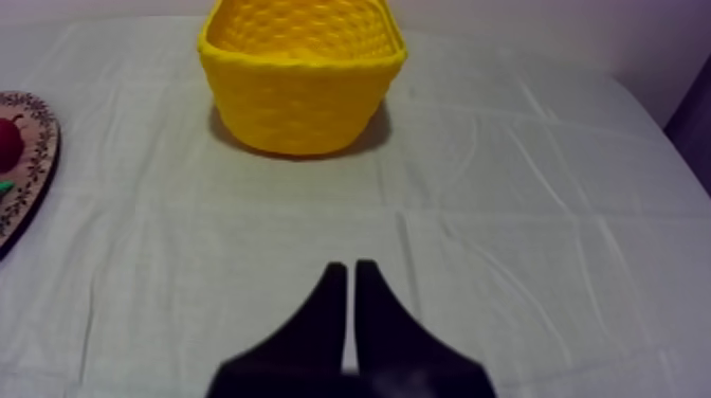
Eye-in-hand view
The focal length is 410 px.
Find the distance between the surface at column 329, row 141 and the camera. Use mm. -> 362 millimetres.
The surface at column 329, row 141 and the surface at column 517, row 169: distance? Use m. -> 0.207 metres.
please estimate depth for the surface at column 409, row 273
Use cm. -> 31.2 centimetres.
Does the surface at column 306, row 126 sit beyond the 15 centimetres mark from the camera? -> Yes.
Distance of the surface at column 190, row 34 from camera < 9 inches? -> No.
